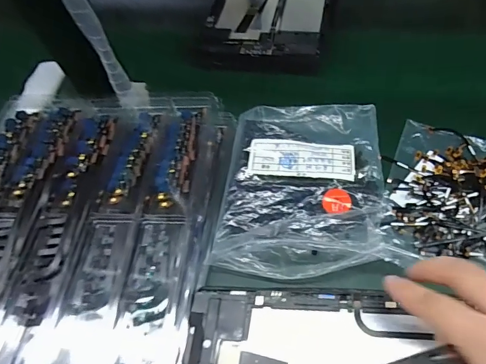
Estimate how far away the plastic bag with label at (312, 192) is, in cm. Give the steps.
Opposite edges: (210, 249), (392, 249)
Actual span ≈ 16.7 cm
Span in the image = 392 − 210 = 182 px
Focal length ≈ 380 px
Depth = focal length × actual span ÷ span in the image = 380 × 16.7 ÷ 182 = 34.9 cm
